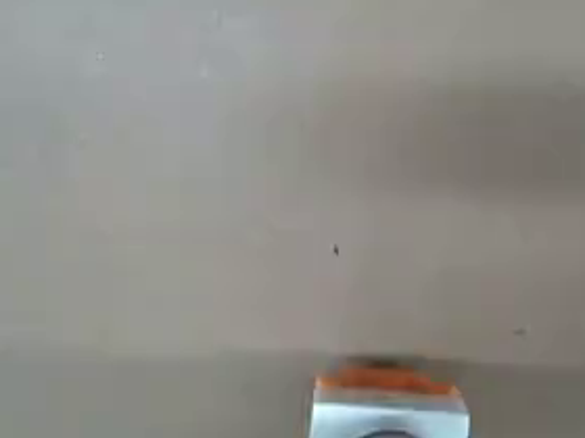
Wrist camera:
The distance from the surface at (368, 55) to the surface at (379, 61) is 0.3 centimeters.
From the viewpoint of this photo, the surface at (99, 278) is 23.4 centimeters away.
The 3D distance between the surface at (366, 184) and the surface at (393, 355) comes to 4.9 centimeters.
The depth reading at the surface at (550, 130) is 21.0 centimeters.
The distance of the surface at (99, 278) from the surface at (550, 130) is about 13.0 centimeters.
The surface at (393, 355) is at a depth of 22.6 centimeters.
